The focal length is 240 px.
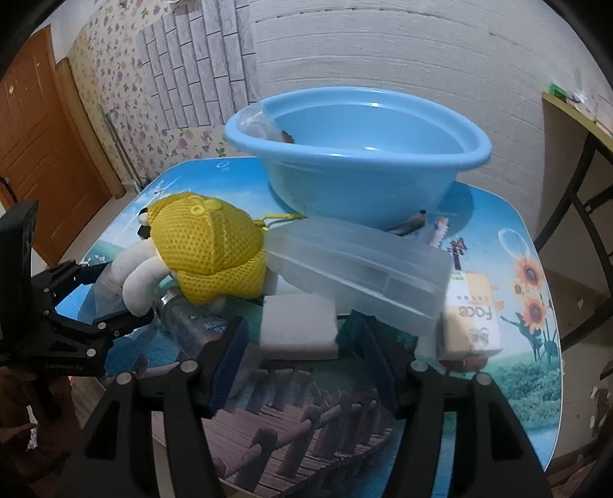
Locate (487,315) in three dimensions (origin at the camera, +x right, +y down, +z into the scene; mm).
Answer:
(124, 39, 120)

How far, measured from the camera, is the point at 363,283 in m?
0.121

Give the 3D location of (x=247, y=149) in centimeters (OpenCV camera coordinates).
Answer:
(-3.8, -7.2, 14.2)

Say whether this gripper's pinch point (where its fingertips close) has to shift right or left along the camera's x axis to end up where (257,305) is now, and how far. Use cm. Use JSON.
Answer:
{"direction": "left", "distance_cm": 3.6}

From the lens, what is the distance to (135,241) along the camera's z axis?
24.1 centimetres

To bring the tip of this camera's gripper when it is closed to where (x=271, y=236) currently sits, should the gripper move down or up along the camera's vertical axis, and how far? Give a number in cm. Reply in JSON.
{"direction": "up", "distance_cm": 5.1}

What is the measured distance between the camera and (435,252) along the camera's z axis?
0.428 feet

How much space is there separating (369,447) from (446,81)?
0.753 m

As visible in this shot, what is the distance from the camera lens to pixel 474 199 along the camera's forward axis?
23.5 cm

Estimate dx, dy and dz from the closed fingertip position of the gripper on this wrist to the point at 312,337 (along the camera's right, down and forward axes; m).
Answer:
(0.004, 0.007, -0.005)

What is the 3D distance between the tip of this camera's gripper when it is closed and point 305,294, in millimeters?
20

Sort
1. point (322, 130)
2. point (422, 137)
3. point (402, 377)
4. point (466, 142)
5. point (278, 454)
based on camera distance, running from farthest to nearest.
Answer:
point (322, 130) > point (422, 137) > point (466, 142) > point (278, 454) > point (402, 377)

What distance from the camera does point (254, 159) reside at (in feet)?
1.106

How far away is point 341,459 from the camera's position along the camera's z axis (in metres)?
0.097

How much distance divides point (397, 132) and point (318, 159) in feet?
0.722

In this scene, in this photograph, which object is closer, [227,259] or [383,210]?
[227,259]

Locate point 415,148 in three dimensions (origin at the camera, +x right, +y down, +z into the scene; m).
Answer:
(0.143, -0.141, 0.253)

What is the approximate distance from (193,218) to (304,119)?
222 mm

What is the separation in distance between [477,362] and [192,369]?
173 millimetres

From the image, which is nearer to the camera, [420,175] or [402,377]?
[402,377]

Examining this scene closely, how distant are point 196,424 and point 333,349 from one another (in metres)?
0.088

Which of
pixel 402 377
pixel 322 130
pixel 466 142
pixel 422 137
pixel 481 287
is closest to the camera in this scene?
pixel 402 377

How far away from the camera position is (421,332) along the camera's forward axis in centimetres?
10.7

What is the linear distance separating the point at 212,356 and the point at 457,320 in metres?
0.140

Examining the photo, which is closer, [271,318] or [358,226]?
[271,318]

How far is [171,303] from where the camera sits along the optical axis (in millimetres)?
139

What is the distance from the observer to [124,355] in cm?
14.5
